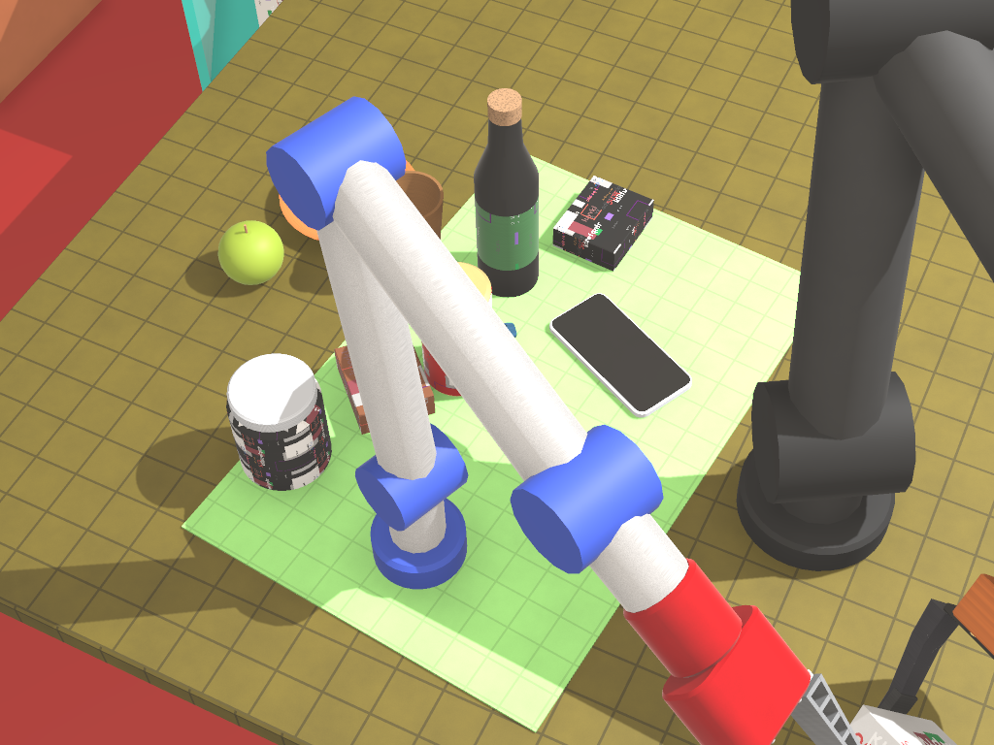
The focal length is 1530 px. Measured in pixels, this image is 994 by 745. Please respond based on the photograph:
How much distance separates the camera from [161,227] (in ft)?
5.146

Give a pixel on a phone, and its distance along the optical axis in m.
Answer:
(620, 355), 1.442 m

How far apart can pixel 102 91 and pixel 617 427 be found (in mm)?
2001

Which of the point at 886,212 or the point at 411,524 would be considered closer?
the point at 886,212

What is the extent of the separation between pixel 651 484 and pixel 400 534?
16.16 inches

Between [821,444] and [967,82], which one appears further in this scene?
[821,444]

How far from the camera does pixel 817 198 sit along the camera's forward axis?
109.4 centimetres

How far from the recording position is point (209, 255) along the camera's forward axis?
5.065ft

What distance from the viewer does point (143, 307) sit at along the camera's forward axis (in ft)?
4.933

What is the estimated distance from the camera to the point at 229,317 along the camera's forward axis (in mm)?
1494

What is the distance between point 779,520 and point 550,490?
1.545 feet

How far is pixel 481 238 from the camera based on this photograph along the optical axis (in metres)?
1.449

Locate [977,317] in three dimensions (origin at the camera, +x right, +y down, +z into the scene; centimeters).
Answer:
(46.3, -5.3, 147.4)

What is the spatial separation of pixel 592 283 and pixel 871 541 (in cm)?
38.6

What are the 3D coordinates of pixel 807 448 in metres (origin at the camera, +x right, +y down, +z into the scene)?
(0.245, 0.060, 1.211)

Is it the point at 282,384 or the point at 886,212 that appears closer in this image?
the point at 886,212

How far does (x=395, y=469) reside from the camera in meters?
1.193

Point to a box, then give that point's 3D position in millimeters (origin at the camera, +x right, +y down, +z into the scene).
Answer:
[603, 223], at (105, -148, 1519)

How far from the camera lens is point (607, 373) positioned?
142.9 centimetres
